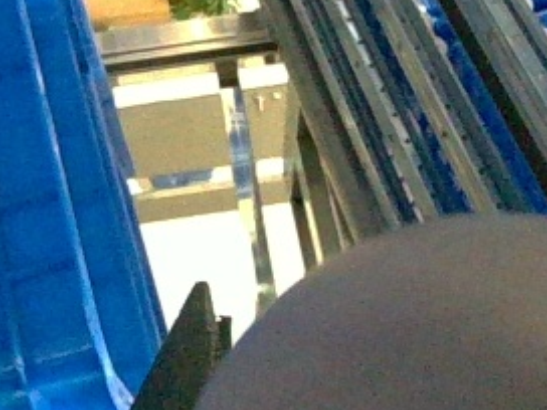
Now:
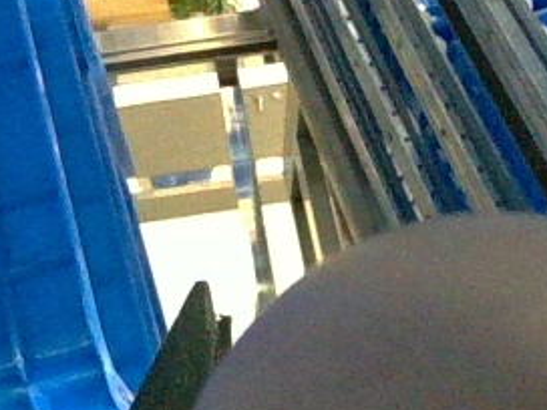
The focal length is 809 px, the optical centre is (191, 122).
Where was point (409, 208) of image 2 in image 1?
[409, 209]
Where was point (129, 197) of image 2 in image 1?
[130, 199]
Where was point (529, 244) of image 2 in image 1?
on the gripper
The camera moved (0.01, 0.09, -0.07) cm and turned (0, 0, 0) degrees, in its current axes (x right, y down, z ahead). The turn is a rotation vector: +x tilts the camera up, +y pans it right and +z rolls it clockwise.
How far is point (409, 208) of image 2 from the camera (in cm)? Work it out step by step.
Match in image 1: (409, 209)
Lens distortion: small
With the camera's turn undone = (409, 209) rotated by (0, 0, 0) degrees = (409, 209)
Shift in y = 209 − 208 = 1 px, too small to triangulate
Depth ≈ 104.0 cm
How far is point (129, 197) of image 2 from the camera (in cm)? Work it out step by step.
Match in image 1: (130, 199)
Lens distortion: small
With the camera's turn undone = (130, 199) rotated by (0, 0, 0) degrees = (130, 199)
Shift in y = 199 − 197 = 2 px, too small to triangulate
Depth ≈ 64.6 cm
